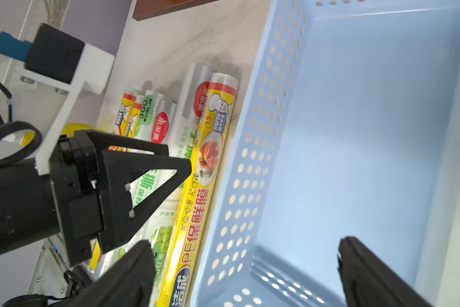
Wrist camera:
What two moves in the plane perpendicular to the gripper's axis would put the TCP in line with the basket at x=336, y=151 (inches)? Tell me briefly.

The gripper should go 3.8 inches right and 1.6 inches down.

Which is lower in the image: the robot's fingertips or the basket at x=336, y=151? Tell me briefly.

In the image, the robot's fingertips appear lower than the basket at x=336, y=151.

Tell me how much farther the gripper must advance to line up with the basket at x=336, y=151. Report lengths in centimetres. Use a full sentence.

The forward offset of the basket at x=336, y=151 from the gripper's fingertips along the gripper's pointing direction is 13.6 centimetres.

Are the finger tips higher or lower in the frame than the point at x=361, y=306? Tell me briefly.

In the frame, the finger tips appear higher than the point at x=361, y=306.

